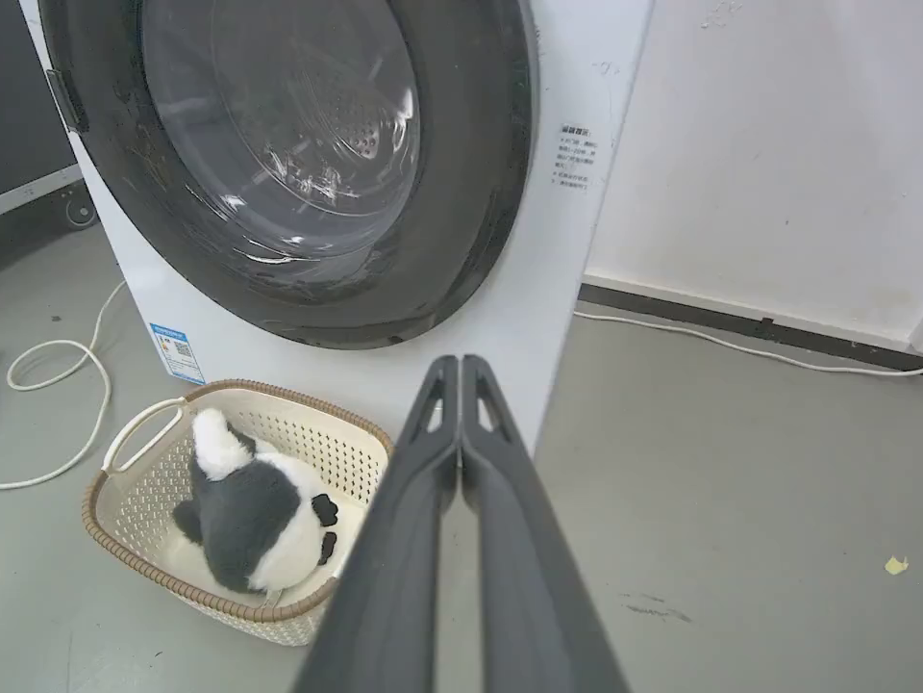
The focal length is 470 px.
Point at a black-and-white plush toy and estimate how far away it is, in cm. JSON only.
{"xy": [256, 516], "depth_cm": 50.1}
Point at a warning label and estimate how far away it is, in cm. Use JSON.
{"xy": [577, 145], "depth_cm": 36.6}
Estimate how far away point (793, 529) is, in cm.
65.0
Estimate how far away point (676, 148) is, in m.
0.82
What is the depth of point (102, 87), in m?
0.46
